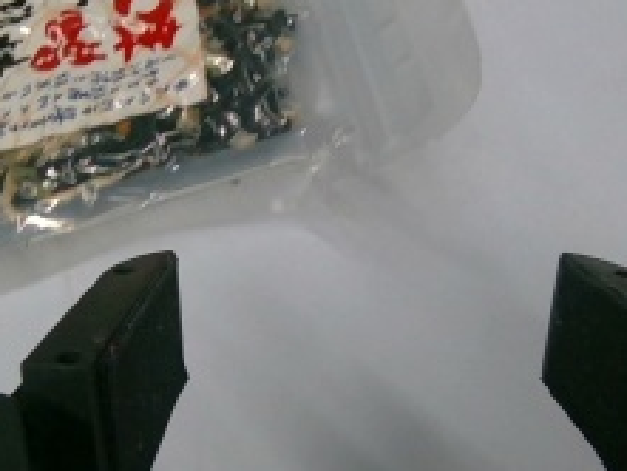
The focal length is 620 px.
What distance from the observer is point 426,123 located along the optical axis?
0.184m

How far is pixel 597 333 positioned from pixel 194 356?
0.322 ft

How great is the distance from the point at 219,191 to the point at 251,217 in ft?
0.042

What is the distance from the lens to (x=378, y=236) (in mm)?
165

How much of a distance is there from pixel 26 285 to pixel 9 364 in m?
0.025

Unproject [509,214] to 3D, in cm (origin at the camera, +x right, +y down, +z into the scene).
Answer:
(5.2, -0.5, 16.3)

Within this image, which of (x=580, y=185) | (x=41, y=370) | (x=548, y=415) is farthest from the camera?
(x=580, y=185)

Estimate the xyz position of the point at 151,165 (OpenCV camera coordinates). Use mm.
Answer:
(-44, -19, 170)

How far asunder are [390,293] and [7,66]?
0.462 feet

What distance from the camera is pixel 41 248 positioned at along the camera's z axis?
18.0 centimetres

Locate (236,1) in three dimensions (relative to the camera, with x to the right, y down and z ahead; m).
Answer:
(-0.025, -0.075, 0.204)

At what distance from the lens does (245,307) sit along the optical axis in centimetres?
16.0

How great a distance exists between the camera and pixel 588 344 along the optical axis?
8.9cm

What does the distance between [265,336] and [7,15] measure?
5.69 inches

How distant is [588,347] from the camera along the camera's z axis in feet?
0.291

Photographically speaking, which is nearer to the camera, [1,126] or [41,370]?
[41,370]

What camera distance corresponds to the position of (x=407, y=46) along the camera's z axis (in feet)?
0.664

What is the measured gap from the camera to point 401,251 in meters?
0.162

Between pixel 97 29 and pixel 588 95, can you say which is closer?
pixel 588 95

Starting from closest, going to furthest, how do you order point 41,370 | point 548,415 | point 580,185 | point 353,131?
point 41,370
point 548,415
point 580,185
point 353,131

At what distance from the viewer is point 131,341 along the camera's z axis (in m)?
0.077

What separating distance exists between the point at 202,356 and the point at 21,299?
60mm

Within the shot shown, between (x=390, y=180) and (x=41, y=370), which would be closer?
(x=41, y=370)
